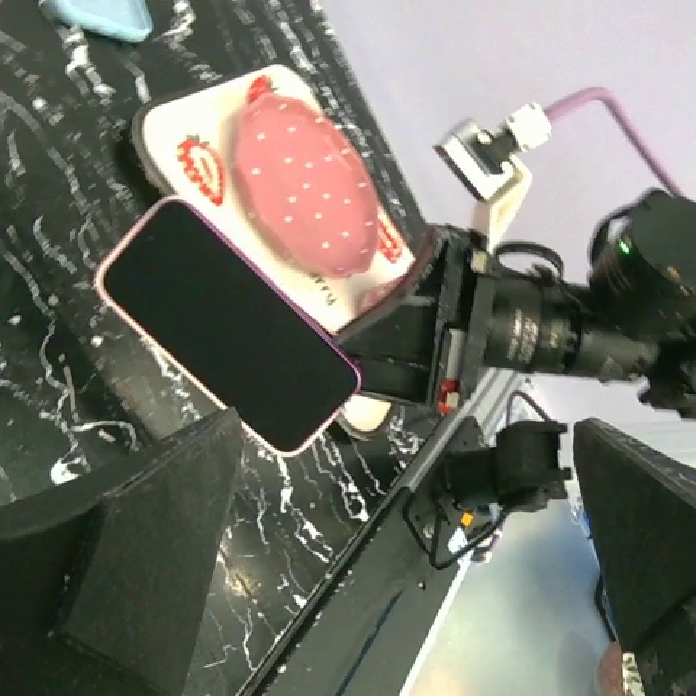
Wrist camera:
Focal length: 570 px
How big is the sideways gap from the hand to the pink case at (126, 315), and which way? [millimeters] 155mm to the left
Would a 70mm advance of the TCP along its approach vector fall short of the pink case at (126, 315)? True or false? true
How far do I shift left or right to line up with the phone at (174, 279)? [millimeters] 128mm to the left
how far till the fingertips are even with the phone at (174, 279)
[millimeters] 142mm
